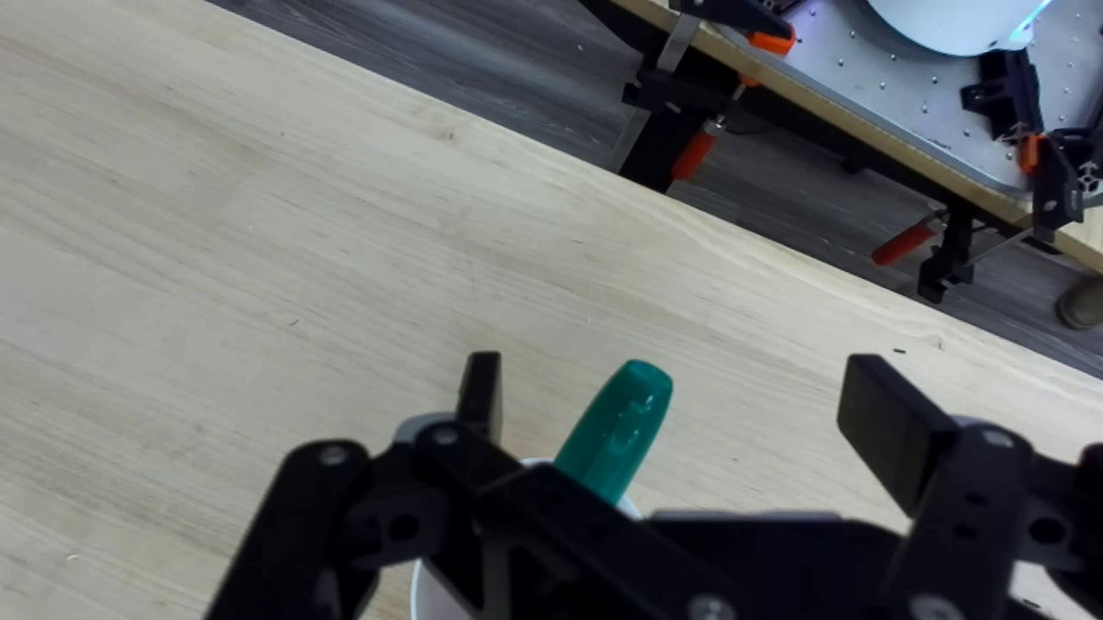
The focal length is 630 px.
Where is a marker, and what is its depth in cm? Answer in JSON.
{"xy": [615, 431], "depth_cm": 16.5}
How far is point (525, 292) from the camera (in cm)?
30.4
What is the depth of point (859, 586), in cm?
8.3
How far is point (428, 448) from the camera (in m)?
0.111
